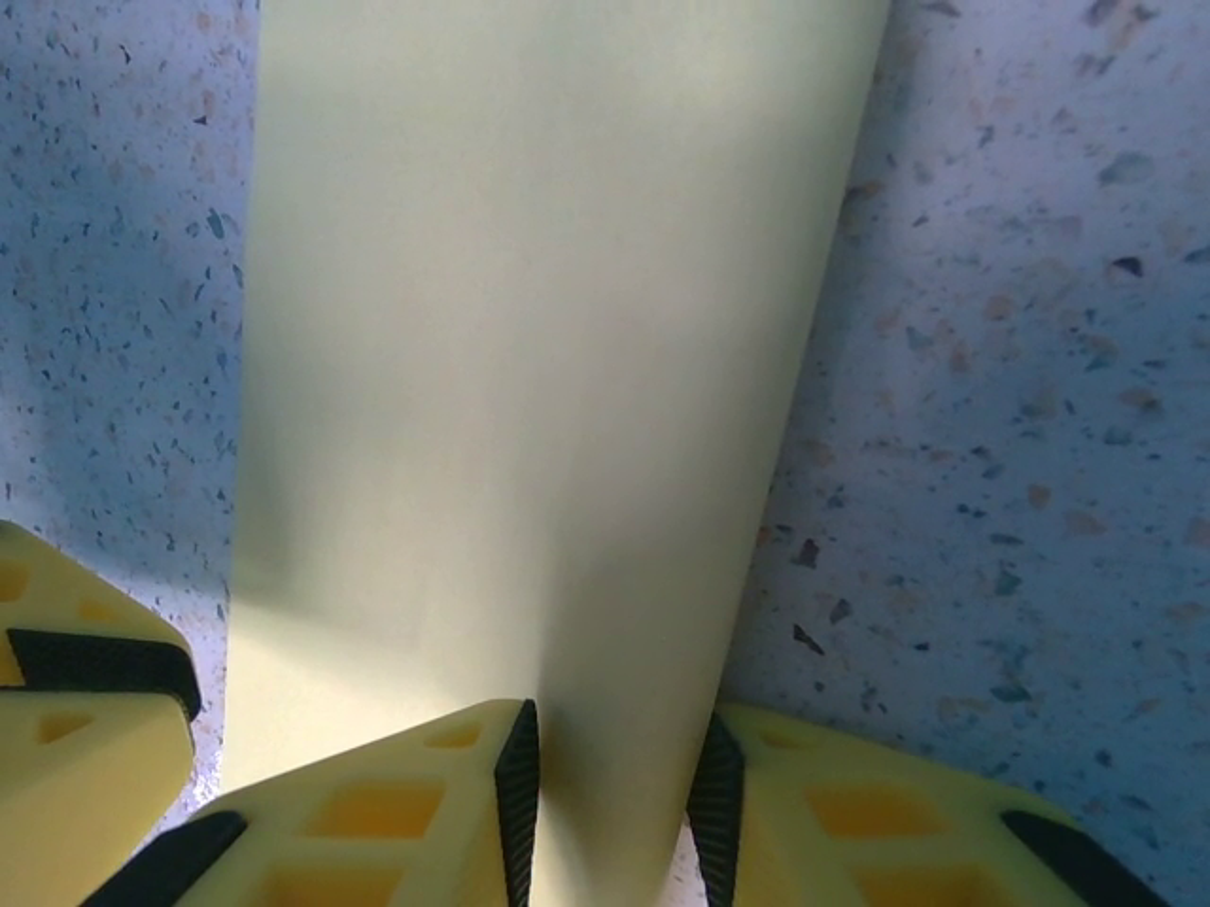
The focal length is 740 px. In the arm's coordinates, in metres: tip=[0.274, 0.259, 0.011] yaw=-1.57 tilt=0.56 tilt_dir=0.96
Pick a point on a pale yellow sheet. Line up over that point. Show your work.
Pale yellow sheet: at (543, 222)
Going straight down, the gripper lands at: (629, 725)
Offset right in the image ≈ -0.010 m
Offset up in the image ≈ 0.063 m
Image right, in the arm's axes = (cos(yaw), sin(yaw)) = (cos(-1.57), sin(-1.57)) = (0.001, -1.000)
Image up, in the arm's axes = (-sin(yaw), cos(yaw)) = (1.000, 0.001)
Move = offset right * image right + offset up * image up = -0.010 * (0.001, -1.000) + 0.063 * (1.000, 0.001) = (0.063, 0.010) m
Target = tip + move = (0.274, 0.259) + (0.063, 0.010) = (0.337, 0.269) m
Distance to move = sqrt(0.063^2 + 0.010^2) = 0.064 m
Lined up before the move (within 0.02 m)? 0.064 >= 0.02, so no
